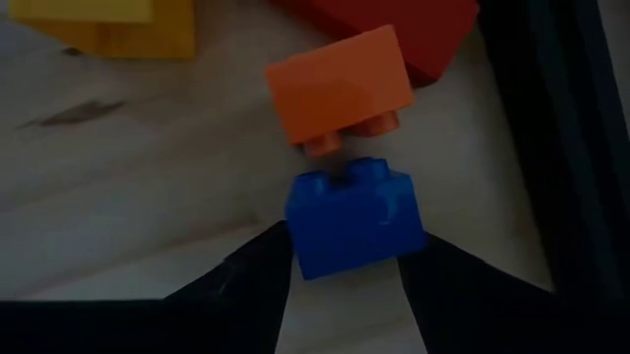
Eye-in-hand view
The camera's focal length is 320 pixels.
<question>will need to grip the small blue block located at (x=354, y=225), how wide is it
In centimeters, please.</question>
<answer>Approximately 3.3 centimeters.</answer>
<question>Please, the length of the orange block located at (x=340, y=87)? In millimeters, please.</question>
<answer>Approximately 32 millimeters.</answer>
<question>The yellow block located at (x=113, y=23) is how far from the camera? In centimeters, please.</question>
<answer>Approximately 7.3 centimeters.</answer>
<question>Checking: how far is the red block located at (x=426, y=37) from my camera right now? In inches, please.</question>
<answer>Approximately 3.5 inches.</answer>
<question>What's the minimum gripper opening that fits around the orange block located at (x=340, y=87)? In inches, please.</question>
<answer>Approximately 0.8 inches.</answer>
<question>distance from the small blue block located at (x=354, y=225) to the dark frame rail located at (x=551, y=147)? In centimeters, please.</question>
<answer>Approximately 6.7 centimeters.</answer>
